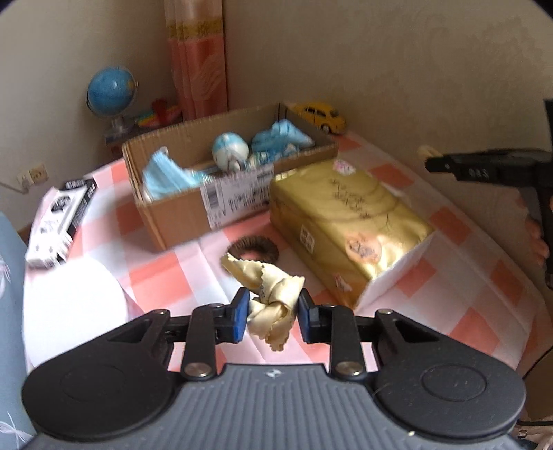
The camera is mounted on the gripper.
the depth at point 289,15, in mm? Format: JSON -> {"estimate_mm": 414}
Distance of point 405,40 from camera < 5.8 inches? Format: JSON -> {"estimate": false}
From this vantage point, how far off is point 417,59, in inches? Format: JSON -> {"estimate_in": 10.5}
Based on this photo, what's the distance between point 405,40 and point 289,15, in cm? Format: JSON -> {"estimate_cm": 29.0}
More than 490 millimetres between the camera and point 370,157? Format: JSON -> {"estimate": false}
